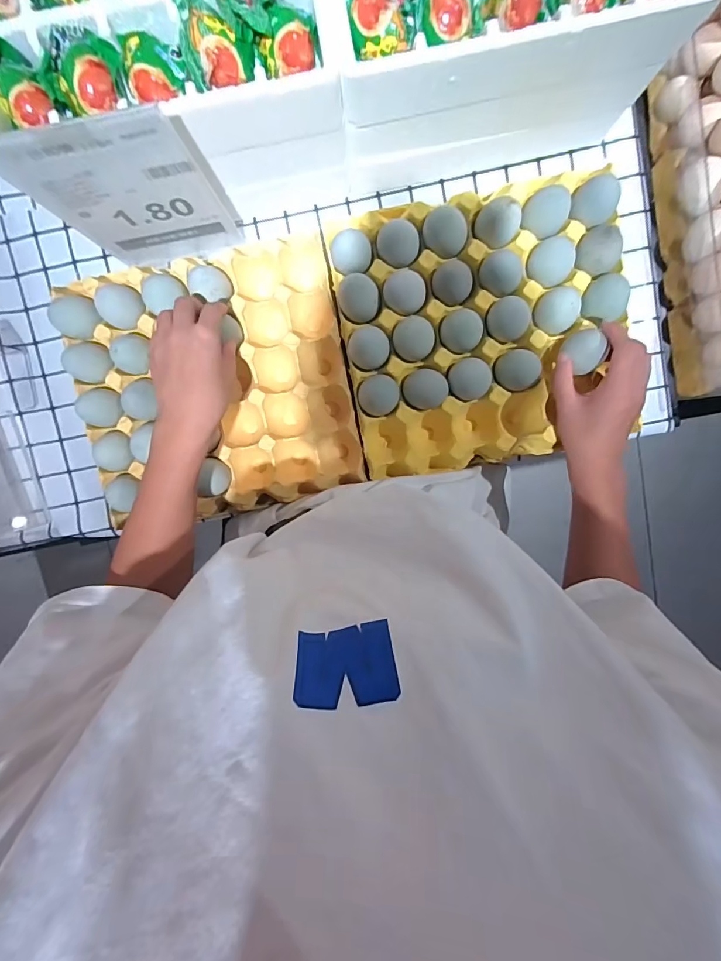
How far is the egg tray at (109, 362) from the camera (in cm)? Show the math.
Opposite edges: (76, 411), (344, 358)
Real span: about 30.2 cm
Span in pixels = sqrt((344 - 76)^2 + (411 - 358)^2) = 273 px
Focal length: about 420 px
Depth = focal length * real span / span in pixels = 420 * 30.2 / 273 = 46.5 cm
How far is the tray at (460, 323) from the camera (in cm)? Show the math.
Opposite edges: (342, 344), (629, 297)
Real span: about 31.0 cm
Span in pixels = sqrt((629 - 342)^2 + (344 - 297)^2) = 291 px
Depth = focal length * real span / span in pixels = 420 * 31.0 / 291 = 44.7 cm
